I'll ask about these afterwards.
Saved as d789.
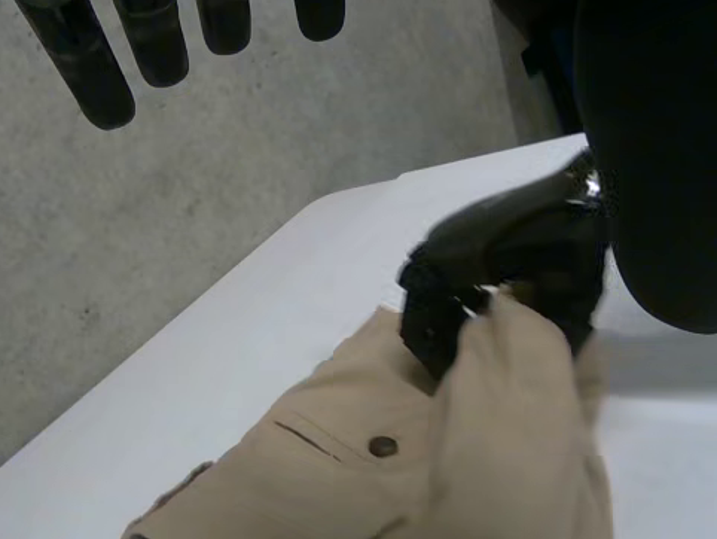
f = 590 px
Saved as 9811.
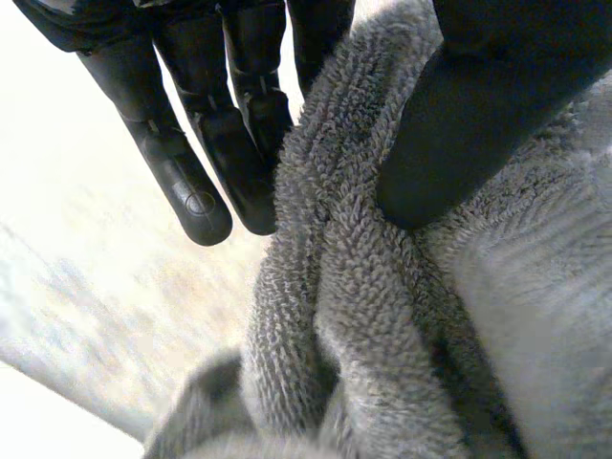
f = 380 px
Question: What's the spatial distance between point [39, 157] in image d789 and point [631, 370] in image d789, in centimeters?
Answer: approximately 63.8 cm

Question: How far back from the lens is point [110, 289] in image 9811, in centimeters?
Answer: approximately 44.1 cm

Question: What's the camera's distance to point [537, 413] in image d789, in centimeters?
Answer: approximately 25.7 cm

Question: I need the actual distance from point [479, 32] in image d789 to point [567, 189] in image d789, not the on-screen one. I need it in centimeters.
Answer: approximately 143.3 cm

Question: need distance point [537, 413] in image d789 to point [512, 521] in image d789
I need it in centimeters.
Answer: approximately 4.6 cm

